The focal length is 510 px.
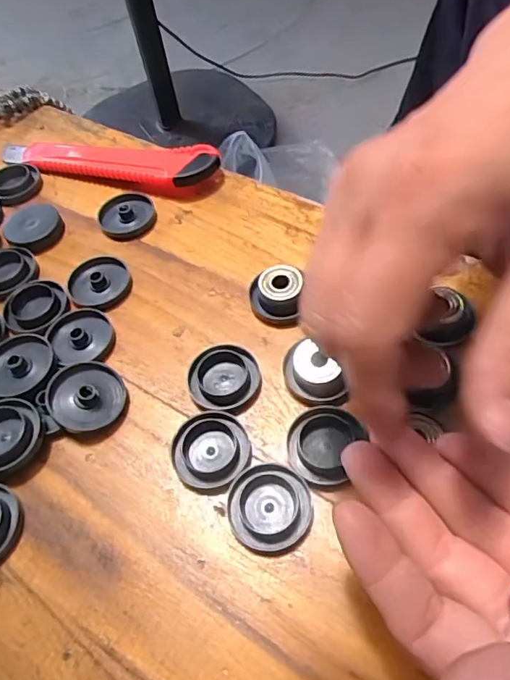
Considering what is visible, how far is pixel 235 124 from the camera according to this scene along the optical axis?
3.638ft

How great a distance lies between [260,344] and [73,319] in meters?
0.097

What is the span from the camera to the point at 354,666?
0.559 feet

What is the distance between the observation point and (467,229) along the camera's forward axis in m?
0.116

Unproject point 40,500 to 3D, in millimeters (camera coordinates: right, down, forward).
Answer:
(-90, 67, 214)

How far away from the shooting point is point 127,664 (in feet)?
0.585

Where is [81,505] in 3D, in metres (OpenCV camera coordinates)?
(-0.072, 0.068, 0.211)

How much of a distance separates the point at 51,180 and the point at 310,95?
1.017 metres

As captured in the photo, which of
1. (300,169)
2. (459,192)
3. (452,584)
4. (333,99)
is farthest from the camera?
(333,99)

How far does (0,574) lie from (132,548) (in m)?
0.052

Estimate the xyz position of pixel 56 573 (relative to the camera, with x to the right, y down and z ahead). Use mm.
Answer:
(-77, 90, 198)

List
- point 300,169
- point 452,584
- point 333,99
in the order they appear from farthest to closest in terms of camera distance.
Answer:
1. point 333,99
2. point 300,169
3. point 452,584

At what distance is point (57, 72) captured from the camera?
1703 millimetres

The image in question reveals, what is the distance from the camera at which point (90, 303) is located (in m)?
0.266

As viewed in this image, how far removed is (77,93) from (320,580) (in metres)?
1.505

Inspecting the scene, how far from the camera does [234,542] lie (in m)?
0.195

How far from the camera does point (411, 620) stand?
139 millimetres

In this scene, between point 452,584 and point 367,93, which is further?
point 367,93

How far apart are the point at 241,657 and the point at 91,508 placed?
3.22 inches

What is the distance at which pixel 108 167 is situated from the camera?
1.041ft

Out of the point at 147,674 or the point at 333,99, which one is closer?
the point at 147,674

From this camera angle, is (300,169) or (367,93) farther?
(367,93)

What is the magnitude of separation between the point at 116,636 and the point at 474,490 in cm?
13.5
